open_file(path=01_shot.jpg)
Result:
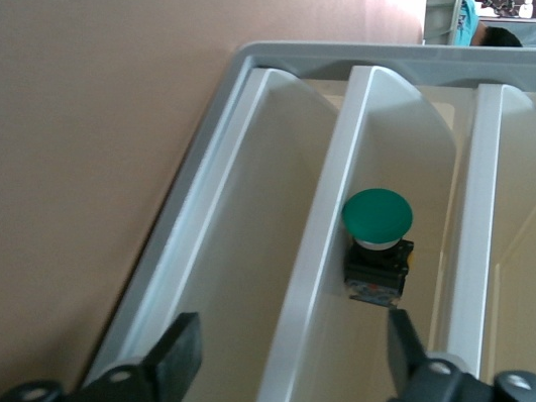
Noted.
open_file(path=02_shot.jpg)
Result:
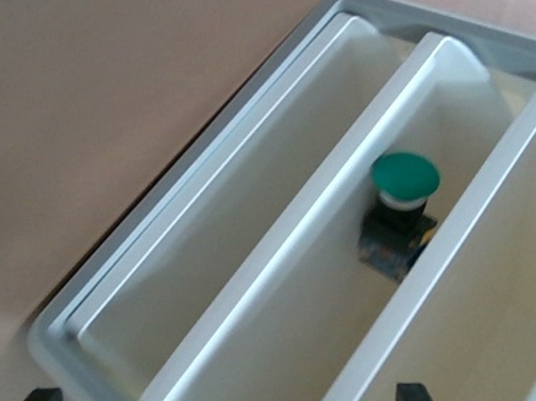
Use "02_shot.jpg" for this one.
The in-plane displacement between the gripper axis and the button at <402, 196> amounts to 85 mm right and 43 mm up.
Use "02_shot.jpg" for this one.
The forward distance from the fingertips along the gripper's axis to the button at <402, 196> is 154 mm.
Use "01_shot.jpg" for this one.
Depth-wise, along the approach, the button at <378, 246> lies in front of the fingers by 52 mm.
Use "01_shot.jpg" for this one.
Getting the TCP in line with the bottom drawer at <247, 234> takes 36 mm left and 18 mm up.
